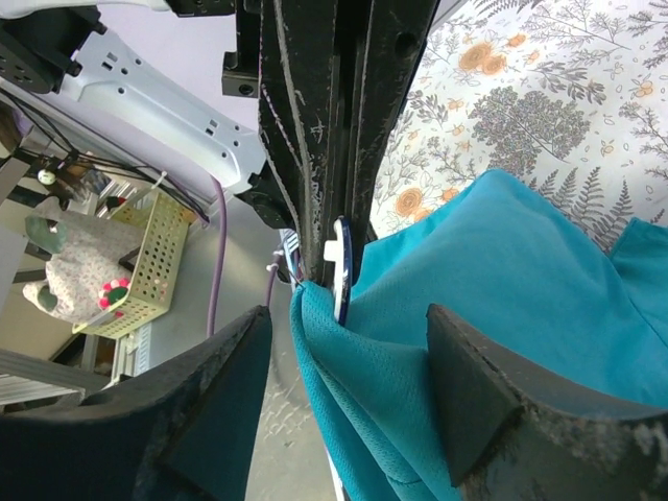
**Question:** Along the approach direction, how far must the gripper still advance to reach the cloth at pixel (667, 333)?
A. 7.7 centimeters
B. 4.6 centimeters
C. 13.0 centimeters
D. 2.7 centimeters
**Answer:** A

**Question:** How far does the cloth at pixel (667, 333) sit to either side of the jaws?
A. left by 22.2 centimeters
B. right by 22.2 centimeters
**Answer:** B

